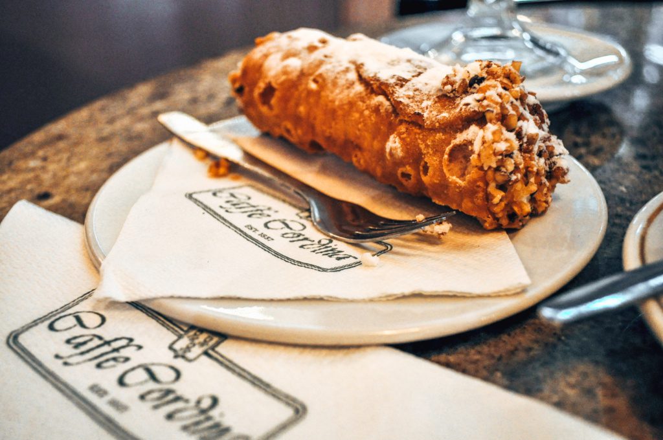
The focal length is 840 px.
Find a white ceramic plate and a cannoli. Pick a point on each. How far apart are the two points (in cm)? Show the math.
White ceramic plate: pixel (368, 320), depth ≈ 26.6 cm
Cannoli: pixel (410, 121), depth ≈ 32.4 cm
Gap across the image ≈ 7.2 cm
Depth gap = 32.4 - 26.6 = 5.8 cm
Straight-line distance = √(gap across the image² + depth gap²) = √(7.2² + 5.8²) = 9.2 cm
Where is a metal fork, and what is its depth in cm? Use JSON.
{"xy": [319, 204], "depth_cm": 34.2}
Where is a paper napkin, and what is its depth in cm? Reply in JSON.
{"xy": [286, 243], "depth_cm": 31.2}
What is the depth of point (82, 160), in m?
0.420
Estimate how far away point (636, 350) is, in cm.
26.5
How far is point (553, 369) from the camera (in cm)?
25.9
